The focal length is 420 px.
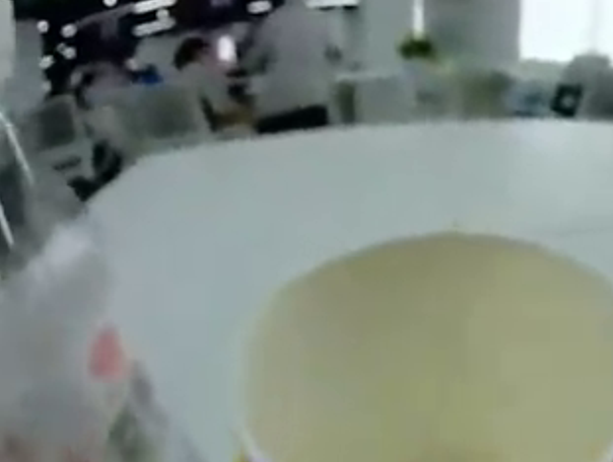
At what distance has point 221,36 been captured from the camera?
2726 millimetres

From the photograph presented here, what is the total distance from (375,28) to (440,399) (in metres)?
5.618

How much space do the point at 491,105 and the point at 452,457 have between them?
10.117ft

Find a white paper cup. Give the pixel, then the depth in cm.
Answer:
[446,393], 9.9 cm

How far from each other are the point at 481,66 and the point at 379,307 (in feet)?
10.387

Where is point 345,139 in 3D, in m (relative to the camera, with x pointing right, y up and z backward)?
(0.066, 0.165, -0.750)

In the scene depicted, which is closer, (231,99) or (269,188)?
(269,188)

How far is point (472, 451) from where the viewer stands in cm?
10.2

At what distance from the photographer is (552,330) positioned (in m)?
0.078

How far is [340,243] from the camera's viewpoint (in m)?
0.345

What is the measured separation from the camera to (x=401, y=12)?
491.6cm

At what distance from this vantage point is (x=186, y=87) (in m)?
2.006

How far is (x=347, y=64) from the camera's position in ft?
17.415

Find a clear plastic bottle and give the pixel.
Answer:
(12,346)

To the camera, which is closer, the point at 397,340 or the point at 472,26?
the point at 397,340

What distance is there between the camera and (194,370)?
0.737 feet

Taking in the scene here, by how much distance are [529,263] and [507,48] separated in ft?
15.686

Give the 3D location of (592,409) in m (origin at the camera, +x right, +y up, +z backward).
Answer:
(0.057, -0.037, -0.066)

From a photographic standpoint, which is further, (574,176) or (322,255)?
(574,176)
